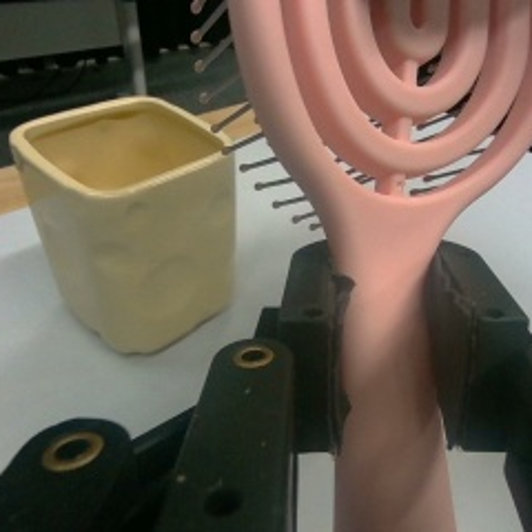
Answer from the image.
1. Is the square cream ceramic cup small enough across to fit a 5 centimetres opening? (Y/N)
N
